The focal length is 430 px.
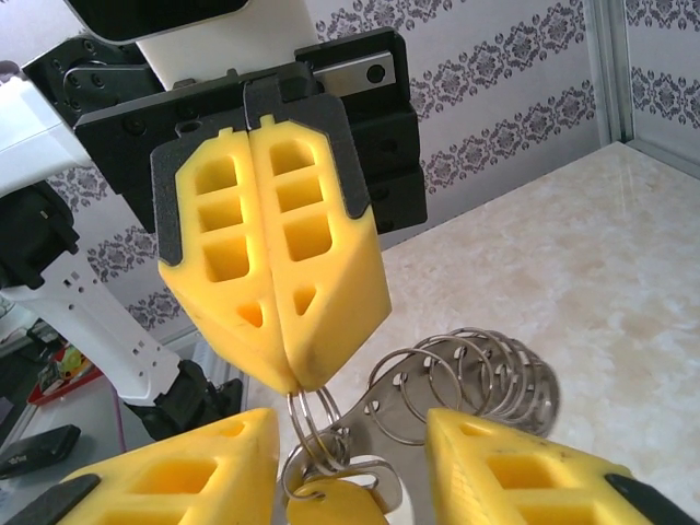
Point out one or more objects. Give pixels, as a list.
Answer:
- keyring (310, 421)

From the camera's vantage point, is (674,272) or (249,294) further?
(674,272)

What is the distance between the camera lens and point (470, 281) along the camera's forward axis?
623mm

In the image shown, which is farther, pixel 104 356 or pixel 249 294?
pixel 104 356

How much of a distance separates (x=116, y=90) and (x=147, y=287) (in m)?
0.70

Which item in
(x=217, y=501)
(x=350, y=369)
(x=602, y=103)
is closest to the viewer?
(x=217, y=501)

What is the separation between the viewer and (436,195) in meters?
0.79

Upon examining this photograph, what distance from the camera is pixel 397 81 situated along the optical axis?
14.1cm

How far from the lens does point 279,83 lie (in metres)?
0.12

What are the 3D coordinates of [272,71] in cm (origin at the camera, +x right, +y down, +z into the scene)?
(-2.3, -5.8, 12.7)

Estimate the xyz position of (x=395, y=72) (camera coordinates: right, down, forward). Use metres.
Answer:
(0.015, -0.063, 0.139)

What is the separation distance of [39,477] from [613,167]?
3.524 ft

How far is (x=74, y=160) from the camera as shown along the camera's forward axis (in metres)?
0.26

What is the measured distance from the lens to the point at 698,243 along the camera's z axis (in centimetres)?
50.3

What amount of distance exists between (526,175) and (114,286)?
80.3 cm

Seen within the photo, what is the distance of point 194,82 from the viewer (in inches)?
5.31

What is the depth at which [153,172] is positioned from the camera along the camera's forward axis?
0.355ft
